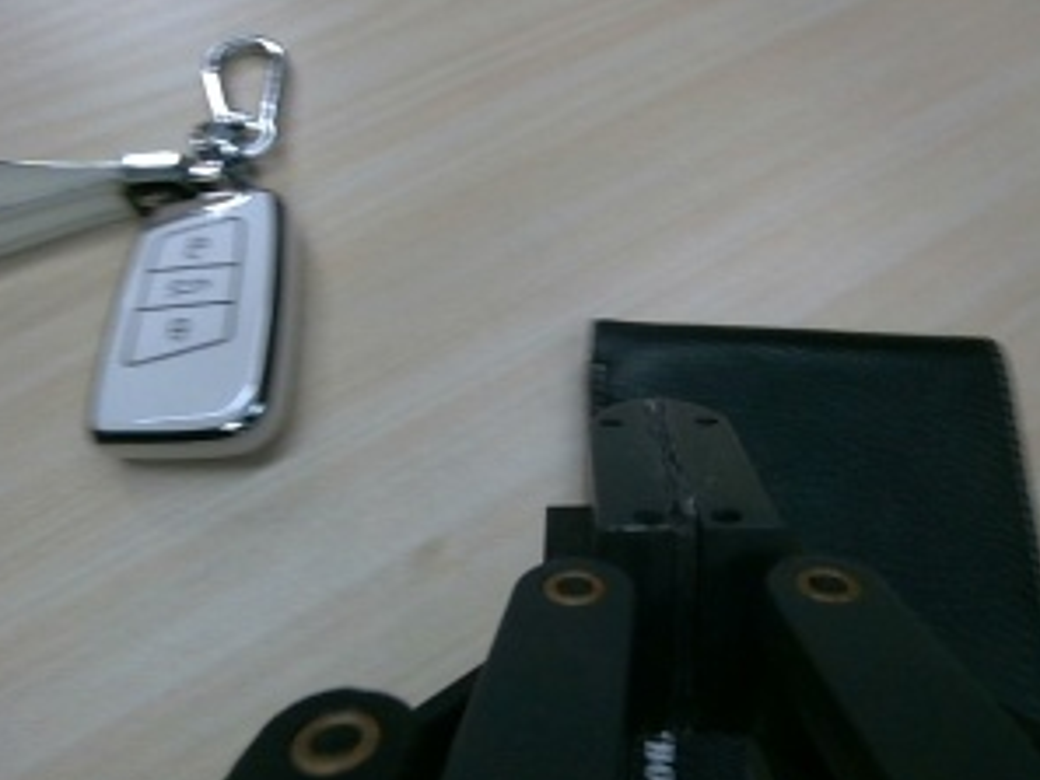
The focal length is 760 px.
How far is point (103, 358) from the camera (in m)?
0.166
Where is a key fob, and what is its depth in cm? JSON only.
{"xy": [190, 383], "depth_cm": 16.2}
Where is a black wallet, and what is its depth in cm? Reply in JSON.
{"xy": [873, 417], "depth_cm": 16.9}
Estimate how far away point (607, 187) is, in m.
0.201
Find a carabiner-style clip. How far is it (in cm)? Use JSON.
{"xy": [239, 134], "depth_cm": 20.2}
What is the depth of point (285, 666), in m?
0.153
